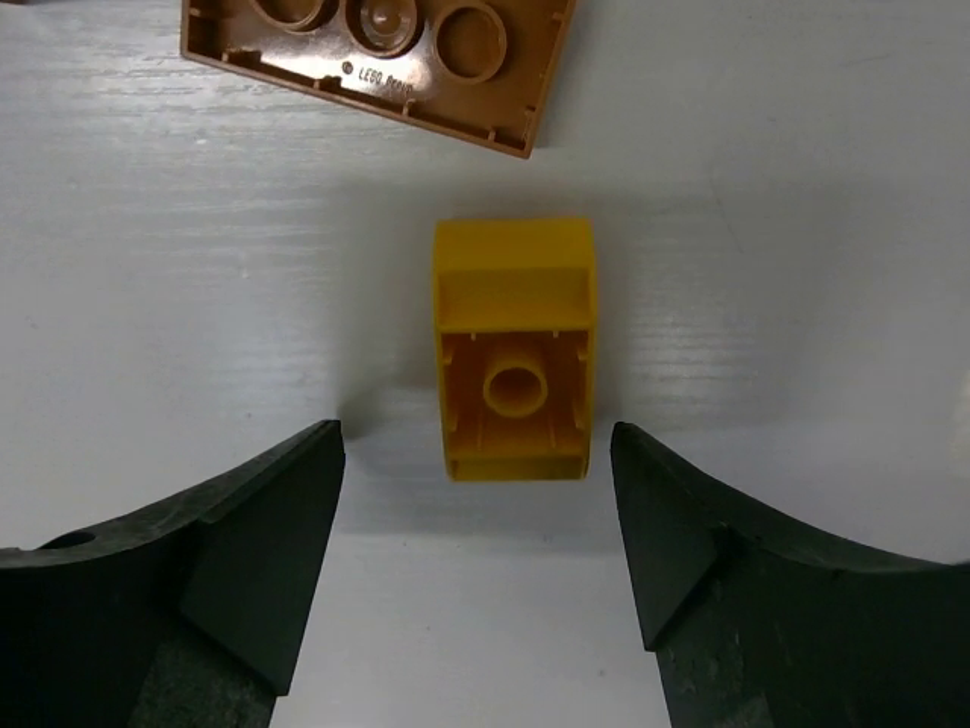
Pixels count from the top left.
Is the yellow lego at 513,279 less than 6.8 centimeters from the gripper's fingertips? -> Yes
